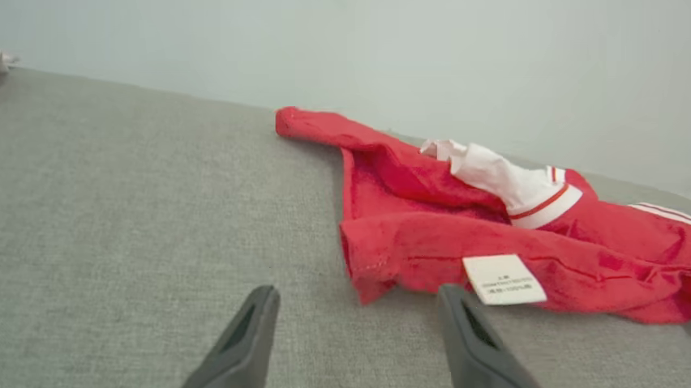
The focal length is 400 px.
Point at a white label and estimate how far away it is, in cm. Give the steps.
Location: (504, 282)
Endpoints: (470, 282), (534, 278)
Apparent span = √((534 - 470)² + (282 - 278)²) = 64 px
Actual span ≈ 2.6 cm
Distance from the camera = focal length × actual span / apparent span = 400 × 2.6 / 64 = 16.2 cm
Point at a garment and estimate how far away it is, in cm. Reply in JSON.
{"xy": [608, 253], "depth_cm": 23.6}
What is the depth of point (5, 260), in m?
0.17
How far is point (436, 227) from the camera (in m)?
0.18
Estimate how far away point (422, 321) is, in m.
0.20
